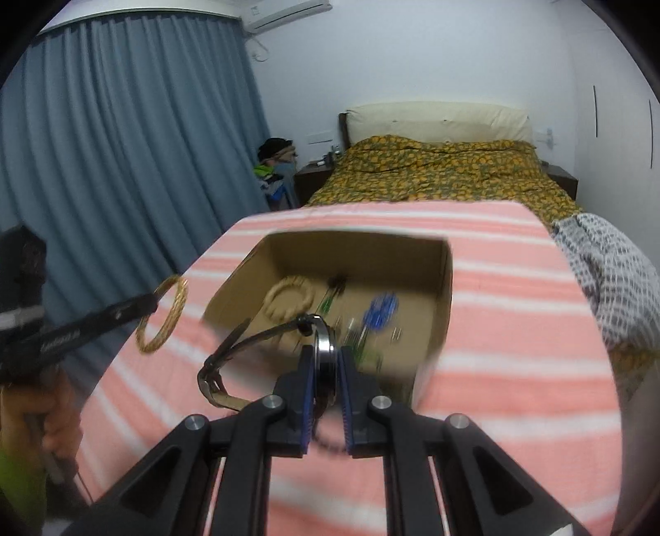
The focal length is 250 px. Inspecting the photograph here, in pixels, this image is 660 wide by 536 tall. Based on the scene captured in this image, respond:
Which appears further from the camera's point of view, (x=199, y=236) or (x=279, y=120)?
(x=279, y=120)

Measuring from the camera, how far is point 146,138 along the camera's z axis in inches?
42.07

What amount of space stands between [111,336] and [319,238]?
4.493ft

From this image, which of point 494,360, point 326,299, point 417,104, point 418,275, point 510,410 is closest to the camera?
point 510,410

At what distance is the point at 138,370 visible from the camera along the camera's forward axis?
14.36 inches

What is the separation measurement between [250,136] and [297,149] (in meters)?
0.536

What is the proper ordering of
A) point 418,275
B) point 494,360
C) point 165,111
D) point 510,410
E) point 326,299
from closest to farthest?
point 510,410, point 494,360, point 418,275, point 326,299, point 165,111

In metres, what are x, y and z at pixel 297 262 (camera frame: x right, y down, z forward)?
(-0.047, -0.039, 0.439)

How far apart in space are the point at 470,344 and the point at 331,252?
243mm

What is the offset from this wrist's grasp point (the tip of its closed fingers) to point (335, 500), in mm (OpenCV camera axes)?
(9, 173, 50)

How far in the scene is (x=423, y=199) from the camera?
4.163 feet

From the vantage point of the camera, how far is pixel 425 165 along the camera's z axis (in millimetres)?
1620

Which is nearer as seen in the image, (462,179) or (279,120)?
(462,179)

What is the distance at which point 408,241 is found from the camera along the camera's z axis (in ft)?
1.066

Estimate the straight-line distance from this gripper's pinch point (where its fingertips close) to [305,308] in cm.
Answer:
26.5

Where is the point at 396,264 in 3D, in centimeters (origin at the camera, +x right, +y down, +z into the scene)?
(10.4, -3.0, 35.7)

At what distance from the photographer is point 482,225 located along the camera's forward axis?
46.0 centimetres

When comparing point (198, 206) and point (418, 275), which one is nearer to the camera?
point (418, 275)

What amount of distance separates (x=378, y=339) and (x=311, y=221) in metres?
0.416

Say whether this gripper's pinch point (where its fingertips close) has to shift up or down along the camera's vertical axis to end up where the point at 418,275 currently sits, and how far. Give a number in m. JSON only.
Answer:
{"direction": "up", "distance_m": 0.050}

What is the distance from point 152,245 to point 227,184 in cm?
75.7

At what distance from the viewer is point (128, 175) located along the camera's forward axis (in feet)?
3.311

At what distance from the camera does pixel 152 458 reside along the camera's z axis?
1.75 inches

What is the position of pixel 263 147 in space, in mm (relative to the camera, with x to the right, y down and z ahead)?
(-619, -1386, 2234)

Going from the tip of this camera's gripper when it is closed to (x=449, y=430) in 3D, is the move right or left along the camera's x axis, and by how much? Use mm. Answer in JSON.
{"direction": "right", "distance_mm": 36}

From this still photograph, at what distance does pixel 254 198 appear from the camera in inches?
75.51

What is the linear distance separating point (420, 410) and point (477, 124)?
2.226m
